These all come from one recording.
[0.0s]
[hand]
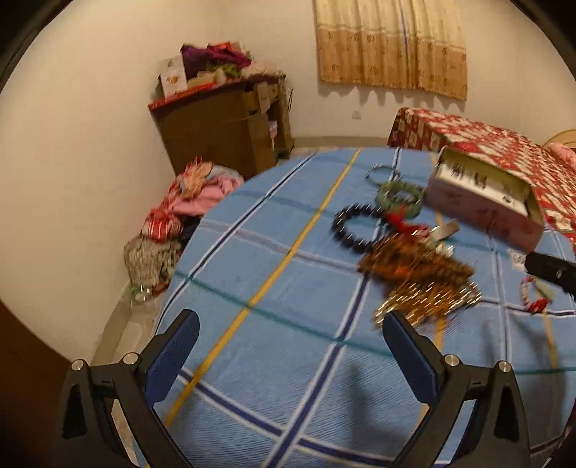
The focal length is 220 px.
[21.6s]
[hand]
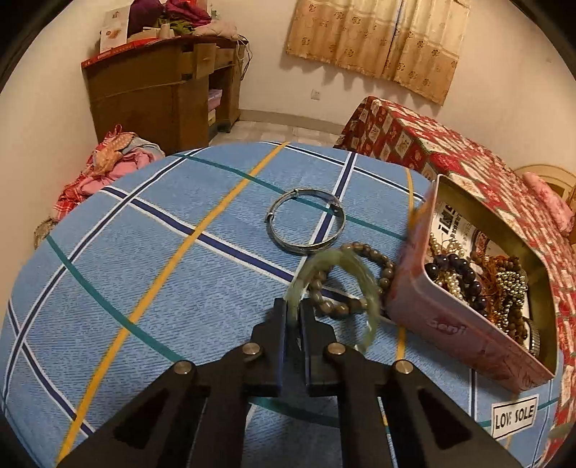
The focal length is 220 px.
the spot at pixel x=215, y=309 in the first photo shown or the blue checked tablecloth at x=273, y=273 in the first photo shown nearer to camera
The spot at pixel x=215, y=309 in the first photo shown, I think.

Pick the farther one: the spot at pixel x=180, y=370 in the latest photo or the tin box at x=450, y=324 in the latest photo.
The tin box at x=450, y=324 in the latest photo is further away.

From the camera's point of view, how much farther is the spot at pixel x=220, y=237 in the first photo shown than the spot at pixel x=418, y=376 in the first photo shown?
7.1 inches behind.

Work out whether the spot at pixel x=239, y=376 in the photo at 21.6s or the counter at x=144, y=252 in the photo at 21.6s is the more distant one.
It's the counter at x=144, y=252 in the photo at 21.6s.

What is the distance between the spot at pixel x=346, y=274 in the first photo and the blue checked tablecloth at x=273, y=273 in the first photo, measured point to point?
approx 2.6 inches

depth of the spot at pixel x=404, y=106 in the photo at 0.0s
Somewhere near 63.7 inches.

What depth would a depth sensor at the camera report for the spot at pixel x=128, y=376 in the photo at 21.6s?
It's about 3.1 inches away.

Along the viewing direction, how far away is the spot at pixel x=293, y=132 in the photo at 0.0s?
About 80.8 inches from the camera.

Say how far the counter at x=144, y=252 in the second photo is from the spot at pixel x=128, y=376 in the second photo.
Approximately 3.2 inches.

